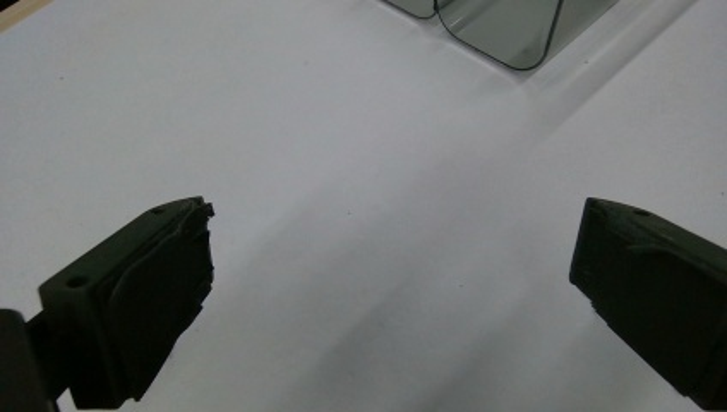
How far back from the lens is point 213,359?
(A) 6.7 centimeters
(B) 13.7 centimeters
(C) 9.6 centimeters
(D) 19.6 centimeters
(B)

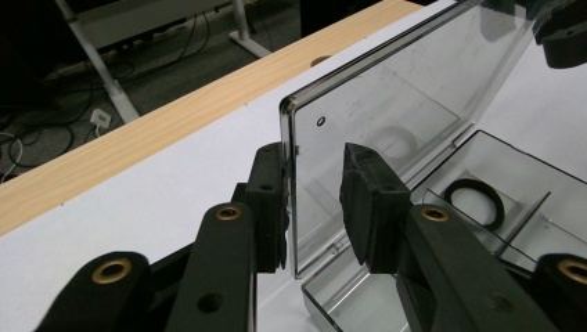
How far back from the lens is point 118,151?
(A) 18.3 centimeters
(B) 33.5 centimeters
(B)

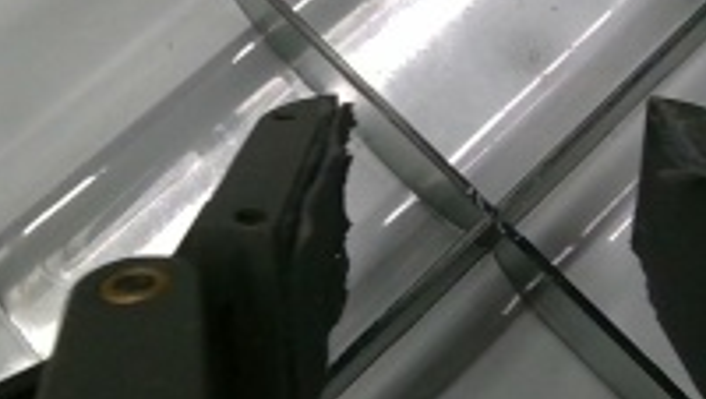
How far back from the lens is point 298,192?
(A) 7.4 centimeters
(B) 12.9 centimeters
(A)

